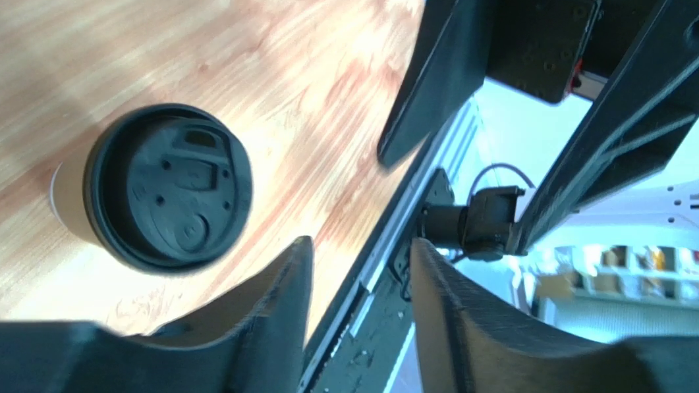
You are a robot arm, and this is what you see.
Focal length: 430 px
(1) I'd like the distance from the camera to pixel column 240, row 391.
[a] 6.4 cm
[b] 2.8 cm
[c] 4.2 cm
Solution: [a] 6.4 cm
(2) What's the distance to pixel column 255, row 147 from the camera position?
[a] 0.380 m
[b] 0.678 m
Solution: [a] 0.380 m
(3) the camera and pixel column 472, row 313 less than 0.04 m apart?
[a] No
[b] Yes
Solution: [a] No
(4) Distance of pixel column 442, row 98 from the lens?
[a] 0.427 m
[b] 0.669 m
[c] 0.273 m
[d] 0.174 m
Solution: [d] 0.174 m
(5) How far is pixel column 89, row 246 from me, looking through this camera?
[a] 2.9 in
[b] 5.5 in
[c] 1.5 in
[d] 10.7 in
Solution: [d] 10.7 in
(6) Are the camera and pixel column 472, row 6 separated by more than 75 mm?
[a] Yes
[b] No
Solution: [a] Yes
